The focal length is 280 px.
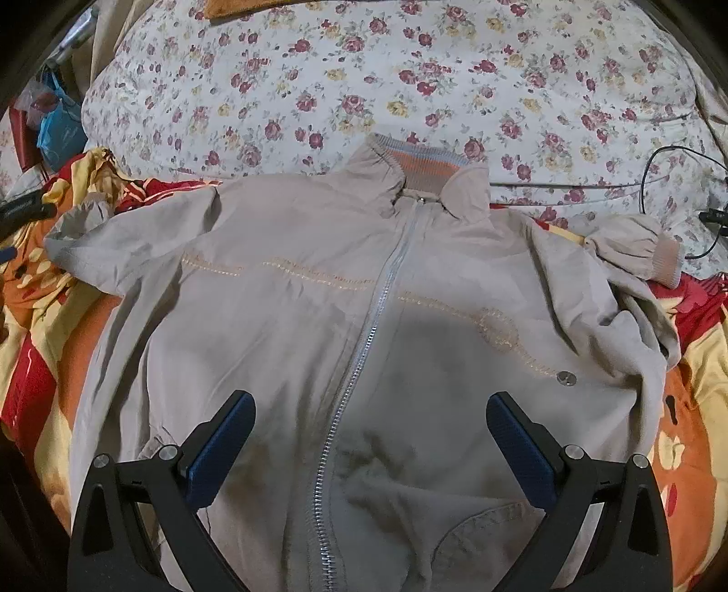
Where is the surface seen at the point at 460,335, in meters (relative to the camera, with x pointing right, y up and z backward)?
(0.060, -0.016, -0.178)

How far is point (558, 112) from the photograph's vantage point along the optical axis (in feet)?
0.77

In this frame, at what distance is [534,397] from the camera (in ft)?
0.48

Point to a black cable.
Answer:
[643, 182]

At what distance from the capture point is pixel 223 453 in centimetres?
7.5

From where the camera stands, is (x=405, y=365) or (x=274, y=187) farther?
(x=274, y=187)

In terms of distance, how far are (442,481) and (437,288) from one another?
134 millimetres

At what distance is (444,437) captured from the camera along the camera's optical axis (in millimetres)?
134

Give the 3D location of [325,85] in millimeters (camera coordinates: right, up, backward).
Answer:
(-56, 290, -270)

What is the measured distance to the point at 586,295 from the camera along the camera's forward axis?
169mm

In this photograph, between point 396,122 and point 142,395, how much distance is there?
361 millimetres

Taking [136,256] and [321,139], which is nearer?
[136,256]

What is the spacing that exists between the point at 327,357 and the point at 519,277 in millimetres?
173

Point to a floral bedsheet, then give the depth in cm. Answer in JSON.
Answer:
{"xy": [410, 82], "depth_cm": 25.6}

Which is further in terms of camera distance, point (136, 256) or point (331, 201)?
point (331, 201)

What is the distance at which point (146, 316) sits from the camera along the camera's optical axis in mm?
159

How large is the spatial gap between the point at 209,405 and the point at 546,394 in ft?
0.66

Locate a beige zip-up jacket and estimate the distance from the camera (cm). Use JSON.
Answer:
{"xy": [319, 319], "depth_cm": 18.0}

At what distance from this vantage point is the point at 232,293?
184 mm

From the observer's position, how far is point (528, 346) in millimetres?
175
